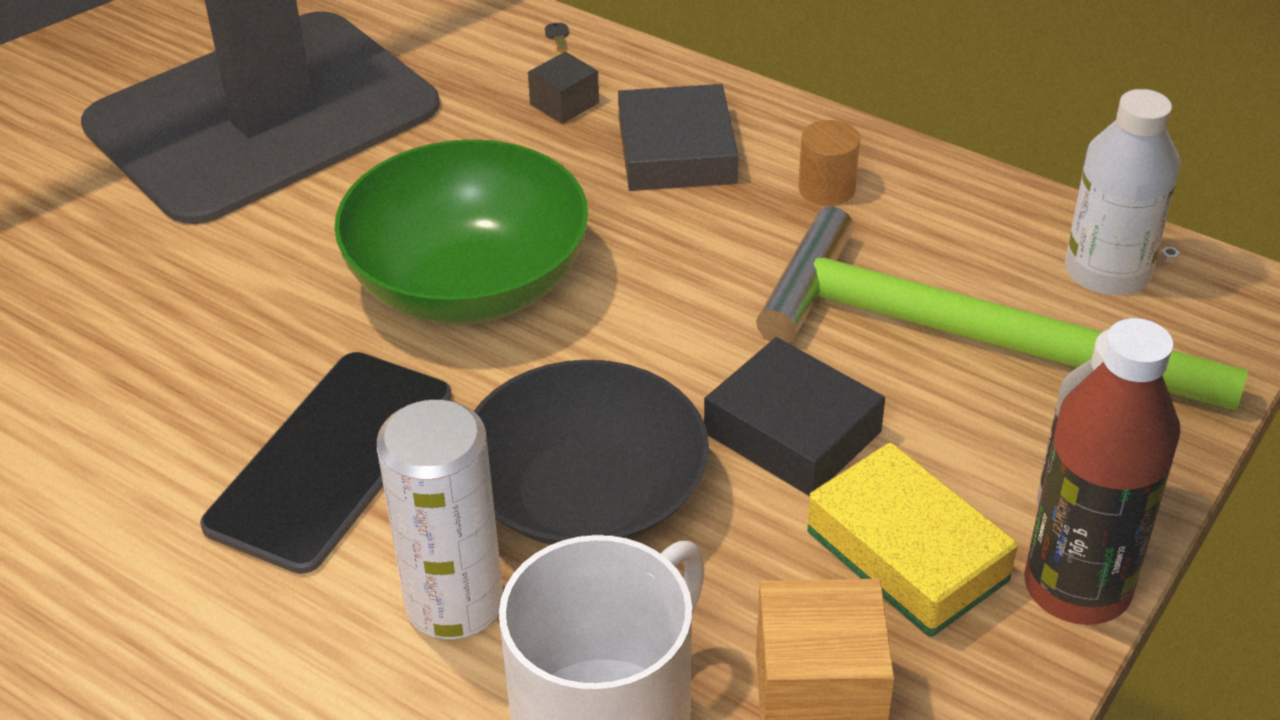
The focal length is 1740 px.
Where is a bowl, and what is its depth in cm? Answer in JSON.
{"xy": [462, 229], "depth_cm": 115.7}
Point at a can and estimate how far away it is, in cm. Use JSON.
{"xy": [442, 517], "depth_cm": 84.7}
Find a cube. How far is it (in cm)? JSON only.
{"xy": [823, 650], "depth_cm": 83.7}
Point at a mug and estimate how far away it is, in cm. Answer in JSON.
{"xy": [601, 631], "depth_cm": 88.7}
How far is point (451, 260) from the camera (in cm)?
113.6
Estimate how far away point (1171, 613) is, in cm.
206.6
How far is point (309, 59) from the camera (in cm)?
129.6
